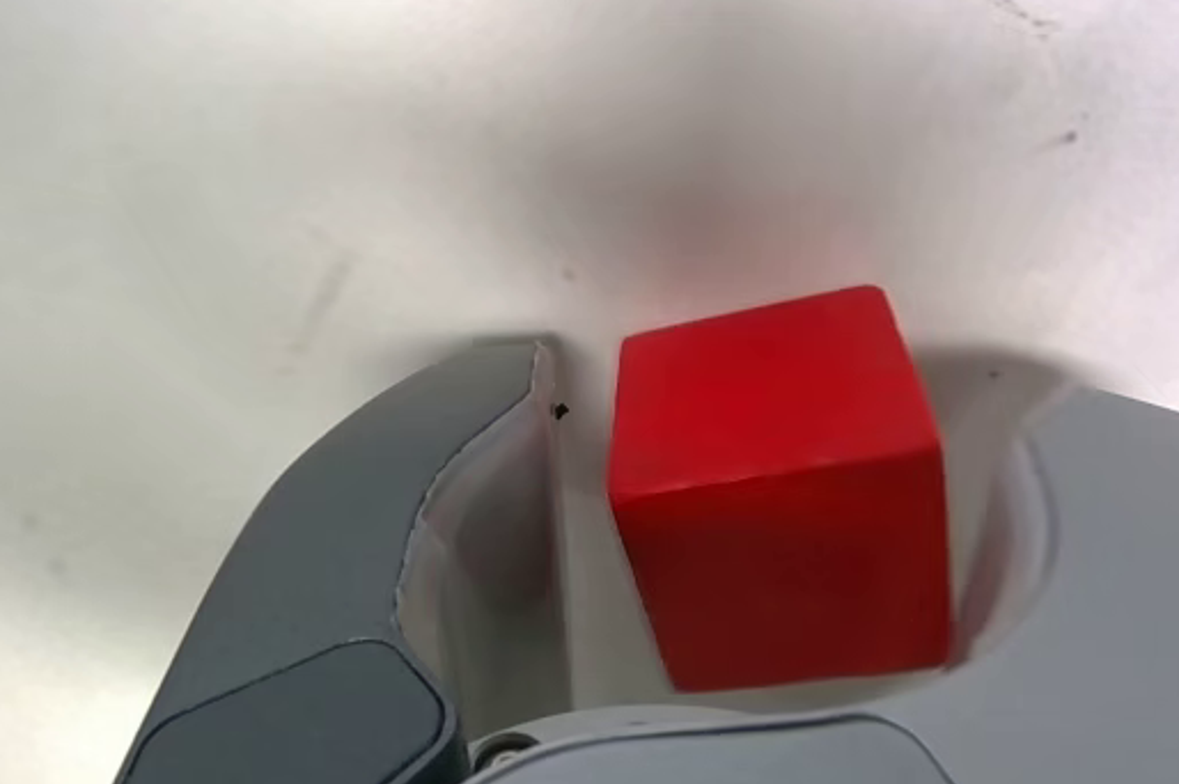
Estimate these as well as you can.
Query: i wonder if the red cube is wider than 8 cm
Reply YES or NO.
Result: NO
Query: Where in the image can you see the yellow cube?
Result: I can't answer that: there isn't a yellow cube in the photo.
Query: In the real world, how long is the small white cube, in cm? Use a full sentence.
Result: I can't see the small white cube here.
